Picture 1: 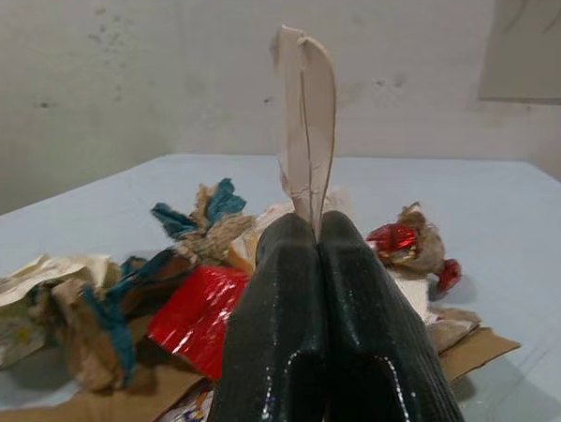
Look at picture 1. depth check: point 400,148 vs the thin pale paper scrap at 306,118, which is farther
point 400,148
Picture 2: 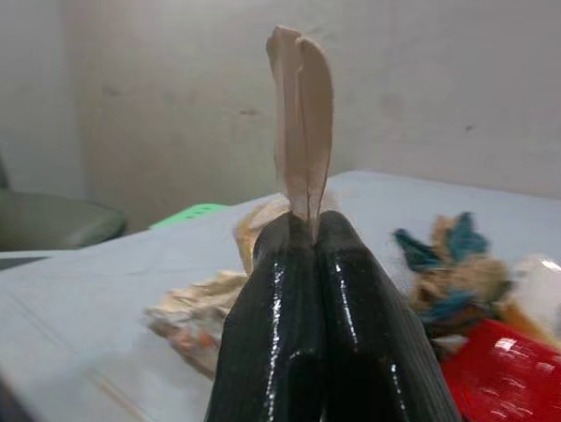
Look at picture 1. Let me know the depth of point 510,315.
279 millimetres
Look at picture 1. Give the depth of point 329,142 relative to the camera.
91 millimetres
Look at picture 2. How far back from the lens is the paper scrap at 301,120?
84 millimetres
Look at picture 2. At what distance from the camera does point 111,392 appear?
215 millimetres
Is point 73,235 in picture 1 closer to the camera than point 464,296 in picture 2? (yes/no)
no
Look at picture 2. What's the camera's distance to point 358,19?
831 millimetres
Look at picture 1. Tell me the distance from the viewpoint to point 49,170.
961 millimetres
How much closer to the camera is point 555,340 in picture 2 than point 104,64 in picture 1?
654 millimetres
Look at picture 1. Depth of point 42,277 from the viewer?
235 millimetres
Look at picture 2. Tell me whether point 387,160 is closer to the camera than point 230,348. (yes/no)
no
